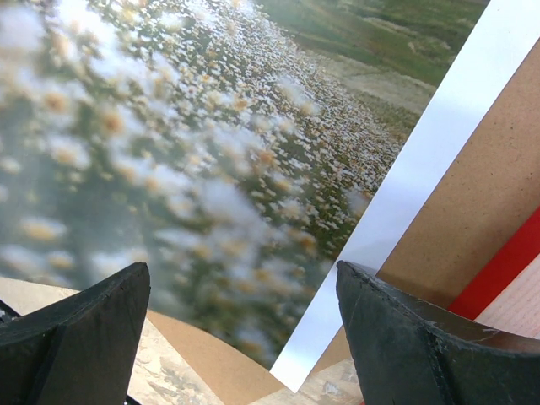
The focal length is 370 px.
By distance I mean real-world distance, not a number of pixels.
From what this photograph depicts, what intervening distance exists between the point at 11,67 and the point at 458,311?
223 mm

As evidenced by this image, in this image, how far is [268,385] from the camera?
0.656ft

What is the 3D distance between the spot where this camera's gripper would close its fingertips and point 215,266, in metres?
0.04

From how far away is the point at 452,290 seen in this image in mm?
142

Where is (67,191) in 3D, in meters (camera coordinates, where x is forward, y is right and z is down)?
(0.190, -0.109, -0.006)

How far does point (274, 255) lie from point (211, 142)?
5.7 cm

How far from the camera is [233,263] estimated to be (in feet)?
0.58

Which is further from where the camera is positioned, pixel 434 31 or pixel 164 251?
pixel 164 251

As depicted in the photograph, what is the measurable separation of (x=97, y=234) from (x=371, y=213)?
0.478 feet

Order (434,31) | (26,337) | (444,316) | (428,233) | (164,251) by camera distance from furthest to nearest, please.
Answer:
(164,251), (428,233), (434,31), (444,316), (26,337)

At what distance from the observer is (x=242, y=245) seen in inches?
6.71

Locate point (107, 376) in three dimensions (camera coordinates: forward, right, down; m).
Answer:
(0.098, -0.045, 0.049)

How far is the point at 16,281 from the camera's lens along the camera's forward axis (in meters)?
0.26

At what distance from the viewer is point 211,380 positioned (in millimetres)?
218

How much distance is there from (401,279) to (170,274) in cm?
11.5

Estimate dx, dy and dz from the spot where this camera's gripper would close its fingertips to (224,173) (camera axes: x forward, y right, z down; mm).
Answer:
(11, -8, -41)

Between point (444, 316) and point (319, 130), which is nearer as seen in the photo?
point (444, 316)

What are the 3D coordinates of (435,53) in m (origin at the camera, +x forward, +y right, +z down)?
(0.115, 0.051, -0.046)

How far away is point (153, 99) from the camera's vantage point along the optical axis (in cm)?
15.5

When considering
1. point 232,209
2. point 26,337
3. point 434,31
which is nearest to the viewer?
point 26,337

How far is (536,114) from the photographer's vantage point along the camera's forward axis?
0.371 feet

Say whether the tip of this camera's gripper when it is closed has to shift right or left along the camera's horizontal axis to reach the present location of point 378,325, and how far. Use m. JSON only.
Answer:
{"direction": "right", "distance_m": 0.041}

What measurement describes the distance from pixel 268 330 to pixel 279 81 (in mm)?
120

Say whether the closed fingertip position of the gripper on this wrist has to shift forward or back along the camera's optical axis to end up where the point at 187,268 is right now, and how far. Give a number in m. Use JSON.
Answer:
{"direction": "forward", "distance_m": 0.038}

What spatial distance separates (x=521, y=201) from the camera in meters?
0.12

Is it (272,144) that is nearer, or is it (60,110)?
(272,144)

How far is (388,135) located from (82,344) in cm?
11.2
